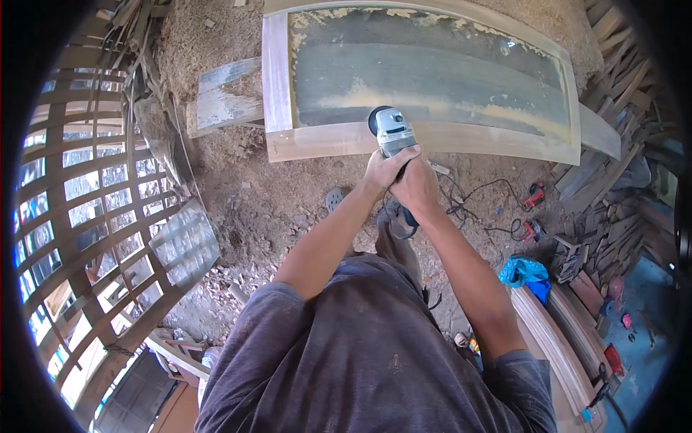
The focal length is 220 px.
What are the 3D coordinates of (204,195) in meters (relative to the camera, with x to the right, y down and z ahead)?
(-0.891, -0.176, 1.090)

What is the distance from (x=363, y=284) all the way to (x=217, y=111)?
560mm

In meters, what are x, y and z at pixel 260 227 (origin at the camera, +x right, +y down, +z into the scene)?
(-0.602, 0.019, 1.328)

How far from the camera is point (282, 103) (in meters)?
0.455

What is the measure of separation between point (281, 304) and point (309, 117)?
2.758 ft

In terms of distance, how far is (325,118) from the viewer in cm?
89.3

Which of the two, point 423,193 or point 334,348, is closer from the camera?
point 334,348

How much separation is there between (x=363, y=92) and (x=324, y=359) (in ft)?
1.741

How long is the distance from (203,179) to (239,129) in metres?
0.406

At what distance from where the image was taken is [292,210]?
4.274 ft

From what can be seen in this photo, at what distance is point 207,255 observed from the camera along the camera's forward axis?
1.358 meters

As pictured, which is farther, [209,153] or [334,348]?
[209,153]

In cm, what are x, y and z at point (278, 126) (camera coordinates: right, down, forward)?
(-18.3, -23.6, 47.7)

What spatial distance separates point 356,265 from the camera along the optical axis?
1.715ft

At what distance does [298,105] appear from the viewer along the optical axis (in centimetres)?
46.7

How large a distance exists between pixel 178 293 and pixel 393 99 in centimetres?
147.5

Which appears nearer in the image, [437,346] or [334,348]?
[334,348]

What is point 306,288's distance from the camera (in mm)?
331

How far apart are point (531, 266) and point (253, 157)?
2.074m

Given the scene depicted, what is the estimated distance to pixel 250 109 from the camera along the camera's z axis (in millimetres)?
454

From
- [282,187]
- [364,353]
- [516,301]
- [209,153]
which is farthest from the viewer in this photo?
[516,301]

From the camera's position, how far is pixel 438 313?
1675mm

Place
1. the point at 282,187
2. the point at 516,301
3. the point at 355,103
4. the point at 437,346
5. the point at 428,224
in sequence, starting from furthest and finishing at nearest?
the point at 516,301
the point at 282,187
the point at 355,103
the point at 428,224
the point at 437,346
